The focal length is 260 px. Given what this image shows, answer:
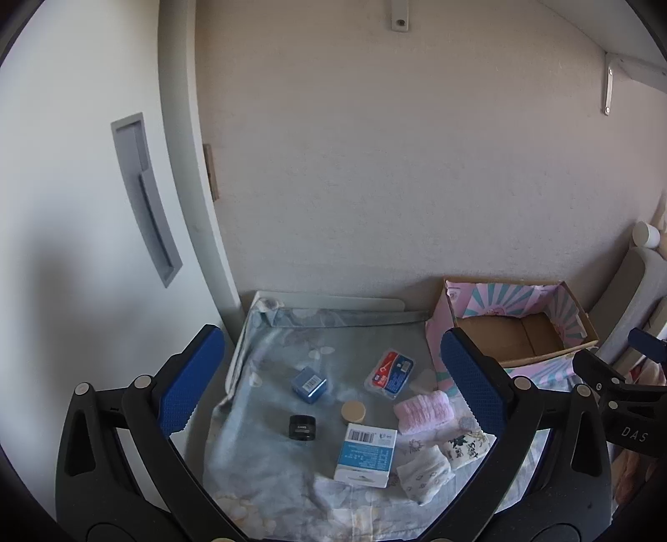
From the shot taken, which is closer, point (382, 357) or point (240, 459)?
point (240, 459)

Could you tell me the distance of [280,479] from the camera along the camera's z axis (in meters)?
0.277

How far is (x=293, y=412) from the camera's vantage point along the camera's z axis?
36.8cm

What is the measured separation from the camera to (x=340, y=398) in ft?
1.280

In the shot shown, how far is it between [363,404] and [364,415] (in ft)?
0.093

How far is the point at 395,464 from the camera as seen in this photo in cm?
28.7

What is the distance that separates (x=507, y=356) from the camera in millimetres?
409

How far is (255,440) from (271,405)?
0.070m

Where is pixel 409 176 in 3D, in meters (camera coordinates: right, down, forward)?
(0.113, -0.144, 0.342)

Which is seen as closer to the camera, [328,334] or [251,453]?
[251,453]

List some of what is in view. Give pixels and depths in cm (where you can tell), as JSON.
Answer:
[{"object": "recessed handle", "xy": [146, 200]}, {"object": "floral cloth", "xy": [267, 459], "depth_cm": 30.3}, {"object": "blue box", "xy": [309, 384]}, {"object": "black jar", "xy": [302, 427]}, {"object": "beige round lid", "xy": [354, 412], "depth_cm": 36.3}]

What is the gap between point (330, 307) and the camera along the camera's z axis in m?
0.518

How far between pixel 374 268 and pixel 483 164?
261 millimetres

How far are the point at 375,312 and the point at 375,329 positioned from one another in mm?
36

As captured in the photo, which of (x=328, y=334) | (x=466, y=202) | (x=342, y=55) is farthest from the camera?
(x=328, y=334)

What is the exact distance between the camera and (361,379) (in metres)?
0.418

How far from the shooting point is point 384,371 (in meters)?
0.425

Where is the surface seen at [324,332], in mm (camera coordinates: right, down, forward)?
(-15, 115, 501)
